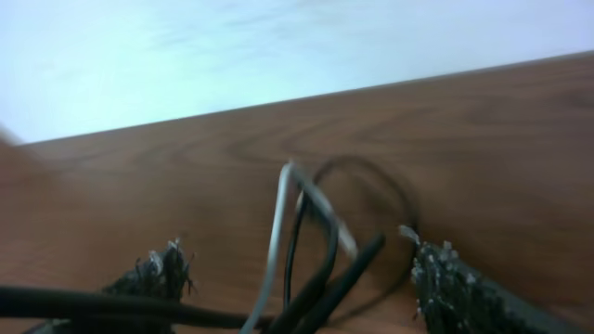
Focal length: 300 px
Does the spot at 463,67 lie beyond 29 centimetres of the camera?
yes
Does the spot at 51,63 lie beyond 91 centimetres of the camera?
no
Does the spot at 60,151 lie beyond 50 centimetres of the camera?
yes
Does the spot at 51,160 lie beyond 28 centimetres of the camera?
yes
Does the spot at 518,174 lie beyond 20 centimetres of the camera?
yes
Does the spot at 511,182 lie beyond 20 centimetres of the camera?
yes
